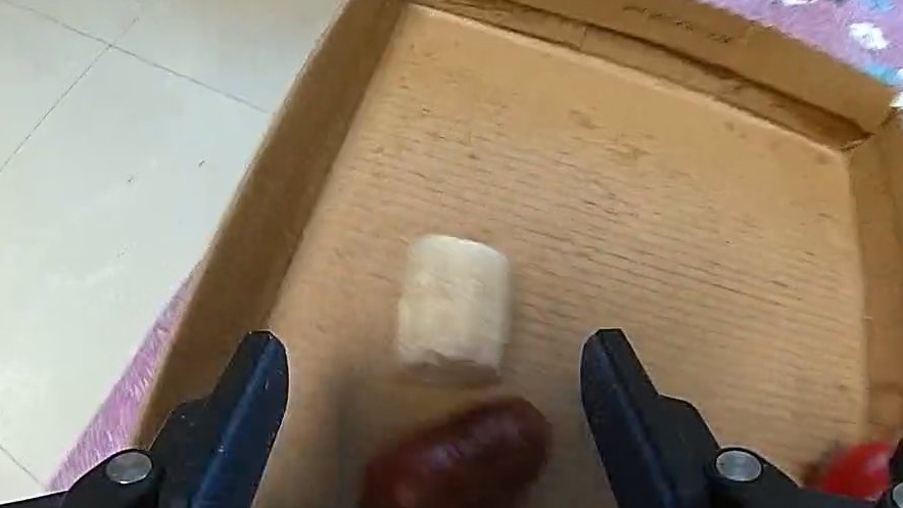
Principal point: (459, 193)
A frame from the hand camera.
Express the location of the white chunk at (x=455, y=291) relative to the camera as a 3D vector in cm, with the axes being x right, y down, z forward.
(0.5, 2.6, 14.3)

